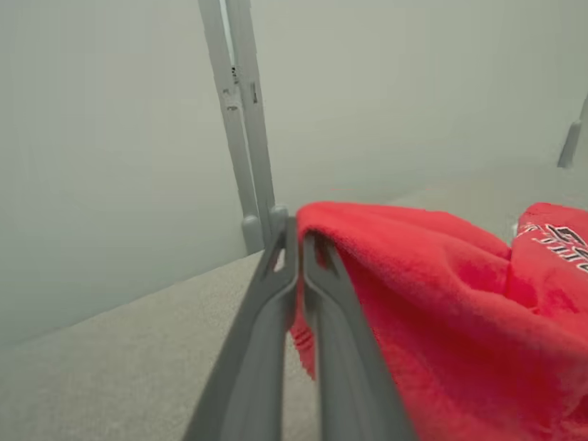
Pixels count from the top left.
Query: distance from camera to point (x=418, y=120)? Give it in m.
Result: 0.796 m
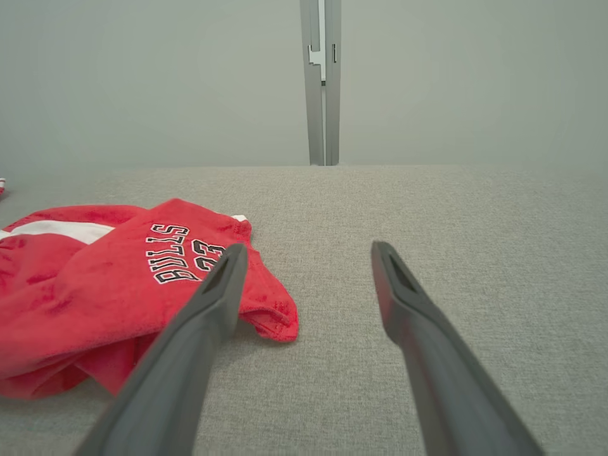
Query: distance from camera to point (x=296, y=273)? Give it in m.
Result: 0.275 m
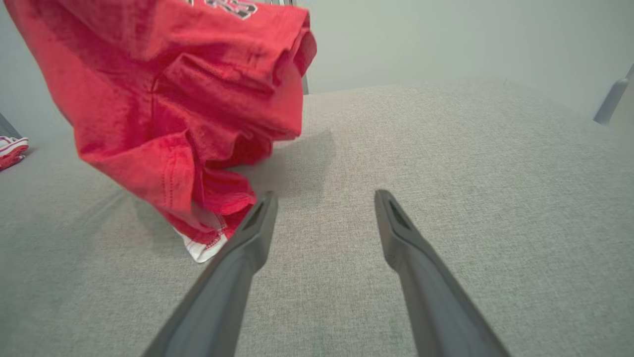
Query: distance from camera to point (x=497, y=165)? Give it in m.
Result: 0.245 m
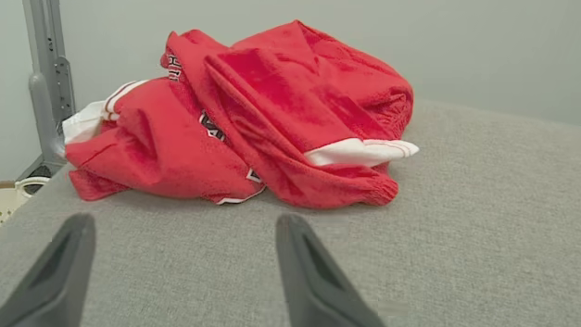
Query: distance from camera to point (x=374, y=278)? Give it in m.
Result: 0.287 m
